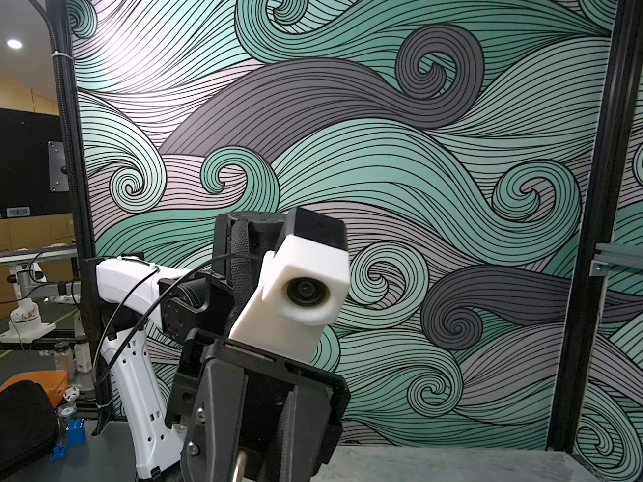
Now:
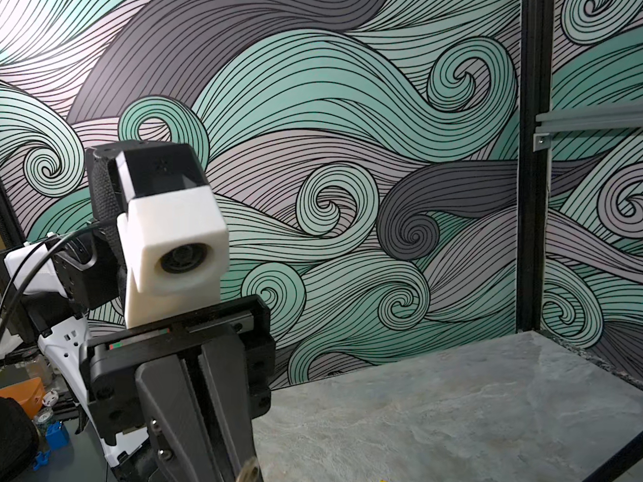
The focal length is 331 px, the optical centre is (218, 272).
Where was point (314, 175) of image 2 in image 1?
[370, 248]
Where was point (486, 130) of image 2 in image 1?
[543, 245]
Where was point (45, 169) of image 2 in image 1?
[129, 187]
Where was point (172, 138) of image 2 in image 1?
[247, 187]
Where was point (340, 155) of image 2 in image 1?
[398, 235]
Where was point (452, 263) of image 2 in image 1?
[490, 363]
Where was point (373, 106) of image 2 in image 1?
[439, 199]
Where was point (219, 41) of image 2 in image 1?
[309, 113]
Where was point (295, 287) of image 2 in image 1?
[331, 348]
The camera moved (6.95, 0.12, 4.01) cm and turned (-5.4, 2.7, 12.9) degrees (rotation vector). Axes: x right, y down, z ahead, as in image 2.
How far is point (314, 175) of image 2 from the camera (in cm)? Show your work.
Match in image 1: (370, 248)
Lens distortion: small, but non-square pixels can throw off triangulation
Depth ~ 65.0 cm
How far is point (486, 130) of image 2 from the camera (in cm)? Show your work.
Match in image 1: (543, 245)
Lens distortion: small, but non-square pixels can throw off triangulation
Depth ~ 62.3 cm
